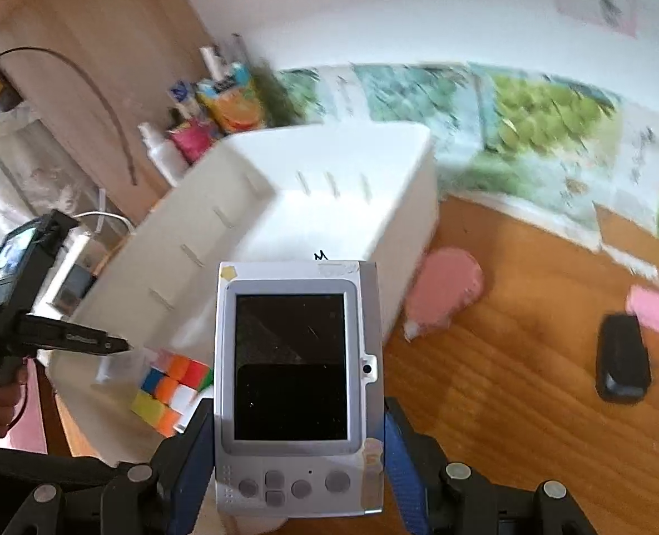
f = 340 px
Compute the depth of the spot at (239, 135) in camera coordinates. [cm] about 37 cm
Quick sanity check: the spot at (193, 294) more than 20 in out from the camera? no
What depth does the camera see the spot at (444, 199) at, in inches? about 12 in
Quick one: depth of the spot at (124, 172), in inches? about 18 in
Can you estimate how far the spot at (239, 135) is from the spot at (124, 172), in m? about 0.24 m
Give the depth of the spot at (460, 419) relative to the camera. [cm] about 19 cm
